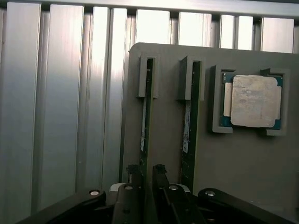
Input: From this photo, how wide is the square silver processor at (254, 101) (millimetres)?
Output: 43 mm.
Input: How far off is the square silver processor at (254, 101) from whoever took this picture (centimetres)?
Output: 17.1 cm.
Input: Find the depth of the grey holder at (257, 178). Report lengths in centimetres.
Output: 18.4 cm.
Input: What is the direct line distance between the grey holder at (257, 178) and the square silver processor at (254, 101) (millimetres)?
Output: 72 mm.
